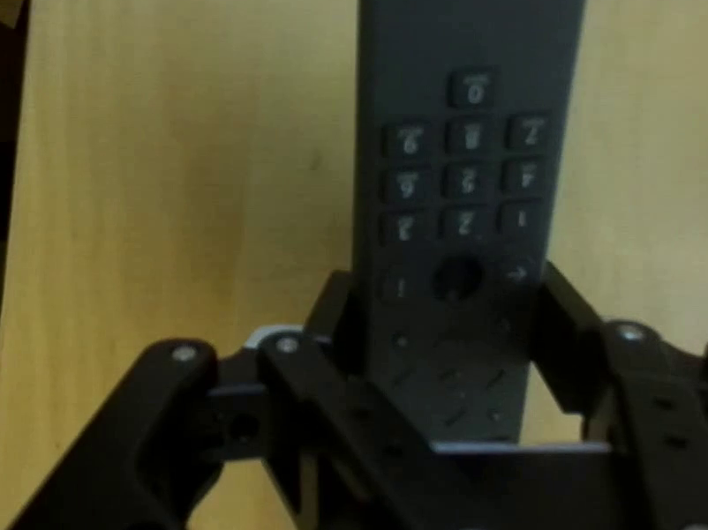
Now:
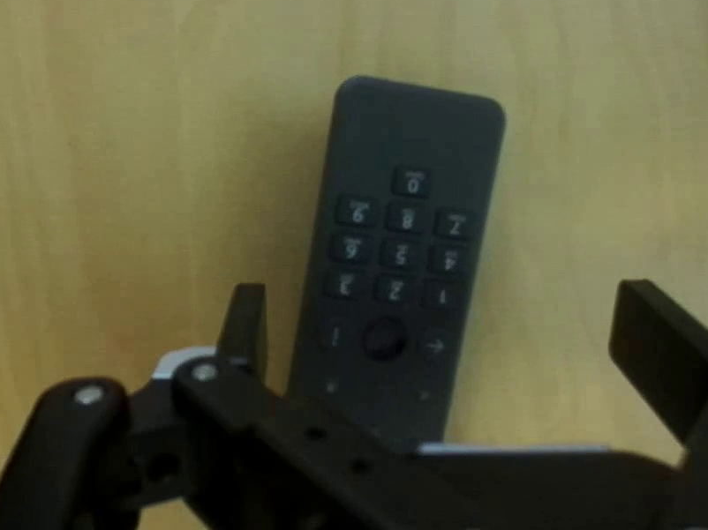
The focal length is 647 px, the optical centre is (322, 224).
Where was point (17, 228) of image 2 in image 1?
out of view
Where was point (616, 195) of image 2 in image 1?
[690, 95]
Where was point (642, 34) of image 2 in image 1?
out of view
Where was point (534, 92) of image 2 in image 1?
out of view
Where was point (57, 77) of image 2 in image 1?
out of view
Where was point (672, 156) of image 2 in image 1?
out of view
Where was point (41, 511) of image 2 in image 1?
on the gripper
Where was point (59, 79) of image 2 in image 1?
out of view
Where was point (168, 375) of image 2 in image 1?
on the gripper
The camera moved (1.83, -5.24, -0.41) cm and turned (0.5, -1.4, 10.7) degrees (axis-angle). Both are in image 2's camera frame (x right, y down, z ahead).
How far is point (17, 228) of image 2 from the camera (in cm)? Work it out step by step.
Match in image 1: out of view, so can't triangulate
Depth ≈ 18.6 cm
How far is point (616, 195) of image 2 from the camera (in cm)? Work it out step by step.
Match in image 1: (690, 95)
Lens distortion: small
Corrected for the turn = (690, 95) rotated by (-0.5, 1.4, -10.7) degrees = (680, 31)
Parallax in y = 31 - 195 = -164 px
Pixels from centre = 31 - 224 = -193 px
Depth = (focal length · move down - pixels from centre · move ahead) / parallax = (647 · (-5.24) - (-193) · (-0.41)) / (-164) = (-3390.28 - 79.13) / (-164) = -3469.41 / (-164) = 21.2 cm
